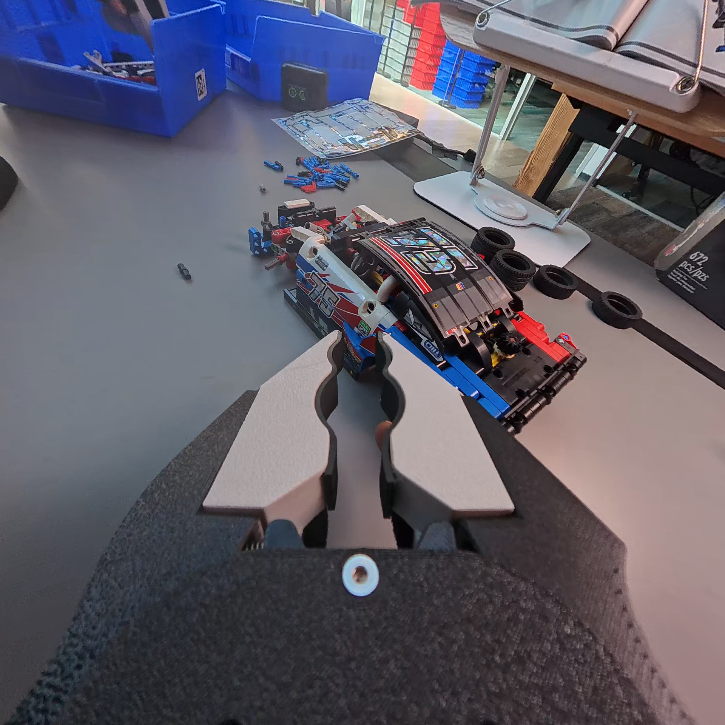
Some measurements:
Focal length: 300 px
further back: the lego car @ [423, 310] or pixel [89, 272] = Pixel [89, 272].
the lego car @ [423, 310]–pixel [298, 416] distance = 108 millimetres.
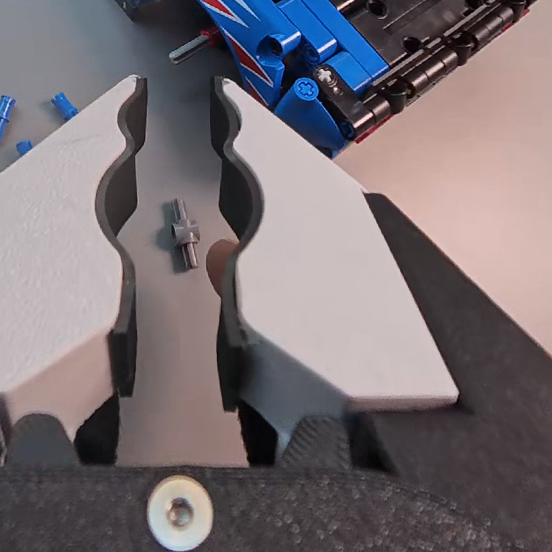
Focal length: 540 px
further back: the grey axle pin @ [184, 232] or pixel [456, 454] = The grey axle pin @ [184, 232].
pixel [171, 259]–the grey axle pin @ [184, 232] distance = 10 millimetres.
